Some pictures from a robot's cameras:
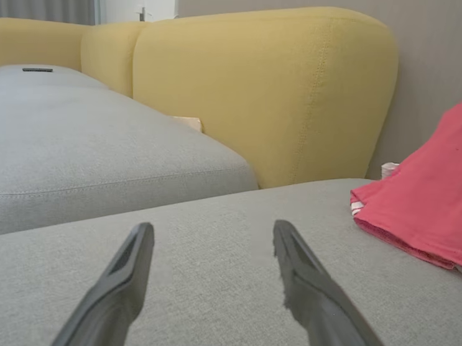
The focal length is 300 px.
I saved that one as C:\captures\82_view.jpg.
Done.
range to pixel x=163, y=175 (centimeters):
56.6
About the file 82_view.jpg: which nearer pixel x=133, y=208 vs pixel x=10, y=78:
pixel x=133, y=208
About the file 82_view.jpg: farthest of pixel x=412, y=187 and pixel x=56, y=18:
pixel x=56, y=18
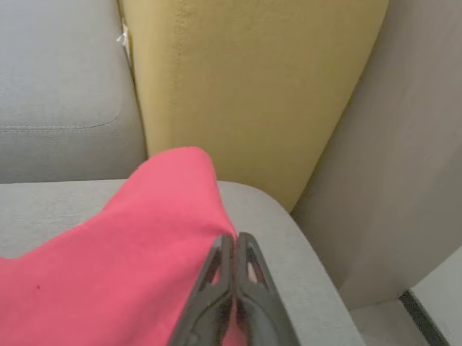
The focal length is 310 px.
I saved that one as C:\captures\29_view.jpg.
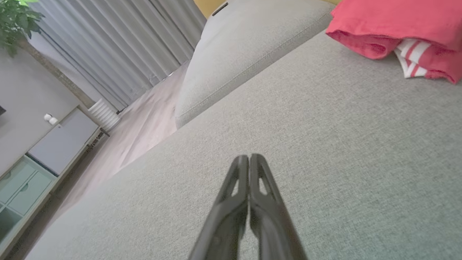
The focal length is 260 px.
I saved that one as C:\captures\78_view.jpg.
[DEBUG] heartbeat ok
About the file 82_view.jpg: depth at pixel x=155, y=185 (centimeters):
55.0
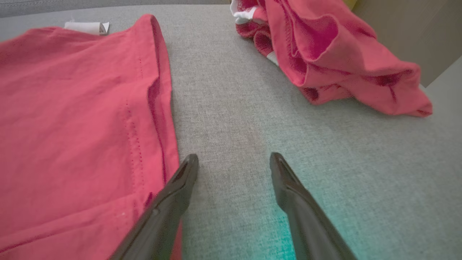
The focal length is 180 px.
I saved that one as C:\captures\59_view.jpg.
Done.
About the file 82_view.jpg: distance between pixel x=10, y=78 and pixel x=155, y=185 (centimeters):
132.4
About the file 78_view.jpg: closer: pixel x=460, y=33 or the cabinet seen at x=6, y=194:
pixel x=460, y=33
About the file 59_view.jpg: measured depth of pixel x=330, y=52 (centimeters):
9.8
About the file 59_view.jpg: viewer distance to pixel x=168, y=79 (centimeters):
13.7
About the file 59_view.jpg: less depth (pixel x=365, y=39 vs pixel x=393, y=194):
pixel x=393, y=194
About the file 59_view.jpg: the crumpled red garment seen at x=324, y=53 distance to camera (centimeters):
10.0
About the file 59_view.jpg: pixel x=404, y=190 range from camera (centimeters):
11.5
